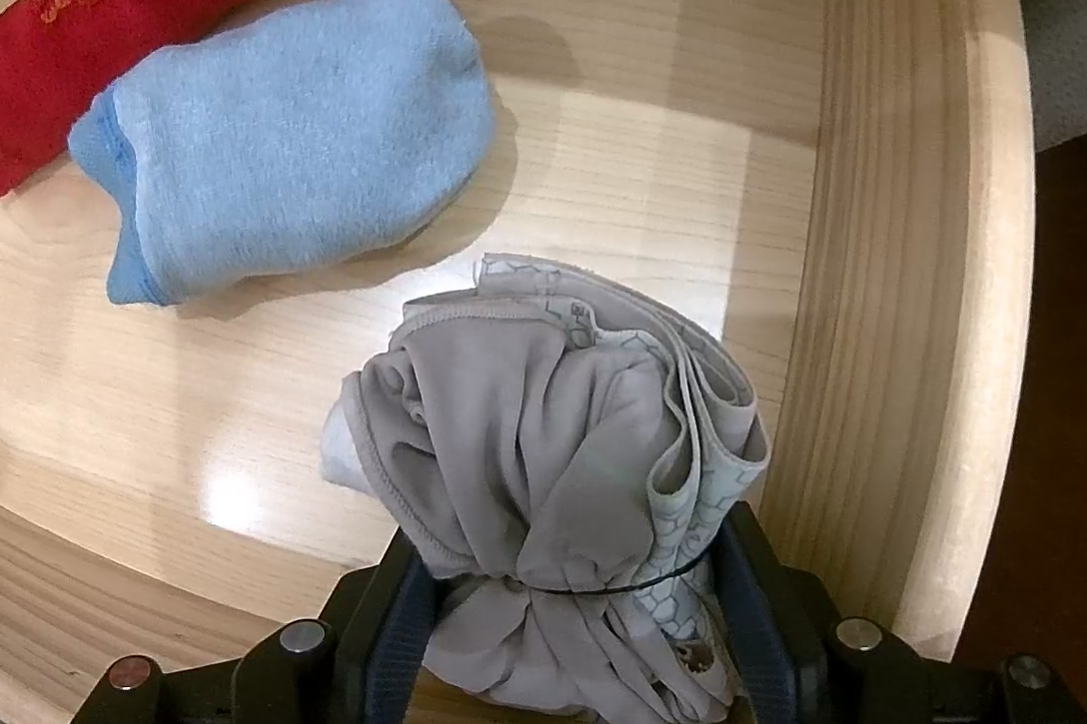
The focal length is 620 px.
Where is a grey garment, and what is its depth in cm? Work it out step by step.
Position in the image: (556, 436)
Endpoints: (325, 432), (715, 530)
Size in the image = sqrt((715 - 325)^2 + (530 - 432)^2) = 402 px
Real size ≈ 6.4 cm
Depth = focal length * real size / size in the image = 620 * 6.4 / 402 = 9.9 cm
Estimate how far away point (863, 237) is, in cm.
11.9
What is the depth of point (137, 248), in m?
0.103
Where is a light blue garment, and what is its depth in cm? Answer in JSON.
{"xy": [312, 134], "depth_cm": 10.1}
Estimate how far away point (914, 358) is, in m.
0.093
